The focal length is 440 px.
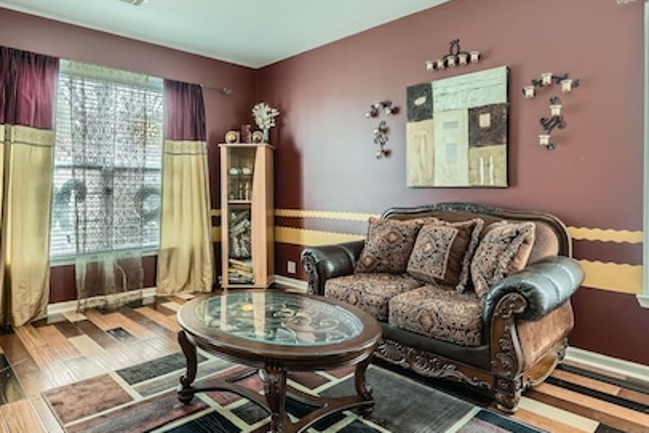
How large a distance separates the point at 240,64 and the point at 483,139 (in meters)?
3.12

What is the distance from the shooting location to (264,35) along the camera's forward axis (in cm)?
418

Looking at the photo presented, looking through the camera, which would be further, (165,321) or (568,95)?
(165,321)

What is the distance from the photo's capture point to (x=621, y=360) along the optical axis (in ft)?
8.77

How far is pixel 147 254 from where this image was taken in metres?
4.49

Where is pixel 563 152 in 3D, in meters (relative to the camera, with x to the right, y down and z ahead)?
(1.56, -0.42, 2.82)

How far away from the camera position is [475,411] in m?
2.31

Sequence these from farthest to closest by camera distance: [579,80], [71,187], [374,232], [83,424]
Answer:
[71,187]
[374,232]
[579,80]
[83,424]

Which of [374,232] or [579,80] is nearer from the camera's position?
[579,80]

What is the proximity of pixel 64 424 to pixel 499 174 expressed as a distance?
2.94m

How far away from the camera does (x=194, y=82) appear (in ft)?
15.4

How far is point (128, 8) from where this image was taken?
358 cm

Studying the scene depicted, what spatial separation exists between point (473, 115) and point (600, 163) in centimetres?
91

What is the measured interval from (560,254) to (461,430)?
132 centimetres

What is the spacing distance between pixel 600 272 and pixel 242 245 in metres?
3.37

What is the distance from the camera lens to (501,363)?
7.39 feet

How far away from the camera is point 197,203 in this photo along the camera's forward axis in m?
4.69

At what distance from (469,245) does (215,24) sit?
9.46ft

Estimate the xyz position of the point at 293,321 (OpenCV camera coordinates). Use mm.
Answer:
(-153, 523, 2279)

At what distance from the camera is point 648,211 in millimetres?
2502

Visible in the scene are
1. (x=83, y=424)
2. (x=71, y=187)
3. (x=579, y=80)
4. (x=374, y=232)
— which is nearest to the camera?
(x=83, y=424)

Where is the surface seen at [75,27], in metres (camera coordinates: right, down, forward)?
(-2.22, -1.70, 3.93)

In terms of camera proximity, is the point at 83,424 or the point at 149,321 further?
the point at 149,321
